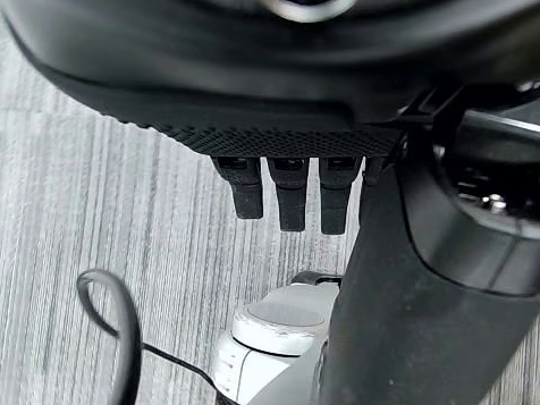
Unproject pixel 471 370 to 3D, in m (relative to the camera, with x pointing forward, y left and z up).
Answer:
(0.055, -0.035, -0.029)

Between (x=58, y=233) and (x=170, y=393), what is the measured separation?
0.978 ft

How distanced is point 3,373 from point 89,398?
0.433 ft

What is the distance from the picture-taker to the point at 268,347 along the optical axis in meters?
0.232

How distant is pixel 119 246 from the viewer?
1.890ft

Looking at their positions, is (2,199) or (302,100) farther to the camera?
(2,199)

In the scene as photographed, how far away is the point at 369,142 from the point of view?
0.072m

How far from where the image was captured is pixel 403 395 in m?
0.062

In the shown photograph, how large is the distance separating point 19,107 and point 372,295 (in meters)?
0.714

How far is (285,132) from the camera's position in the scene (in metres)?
0.072

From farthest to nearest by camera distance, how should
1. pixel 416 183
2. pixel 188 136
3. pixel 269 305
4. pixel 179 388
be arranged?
pixel 179 388 > pixel 269 305 > pixel 188 136 > pixel 416 183

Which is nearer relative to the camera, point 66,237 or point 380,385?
point 380,385

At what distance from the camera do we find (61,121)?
0.612 meters

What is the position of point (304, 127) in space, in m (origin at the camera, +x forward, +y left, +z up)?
(0.065, -0.007, 0.014)

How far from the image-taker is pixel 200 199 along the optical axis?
1.881ft

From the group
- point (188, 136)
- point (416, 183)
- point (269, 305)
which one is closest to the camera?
point (416, 183)

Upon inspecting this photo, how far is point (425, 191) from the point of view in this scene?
49 millimetres

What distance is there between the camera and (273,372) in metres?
0.221

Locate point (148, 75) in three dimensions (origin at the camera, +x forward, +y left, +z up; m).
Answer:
(0.056, 0.018, 0.019)

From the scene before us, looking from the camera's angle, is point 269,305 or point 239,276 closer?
point 269,305

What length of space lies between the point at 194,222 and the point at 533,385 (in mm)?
597

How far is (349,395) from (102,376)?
592 mm

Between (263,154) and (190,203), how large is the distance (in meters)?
0.496
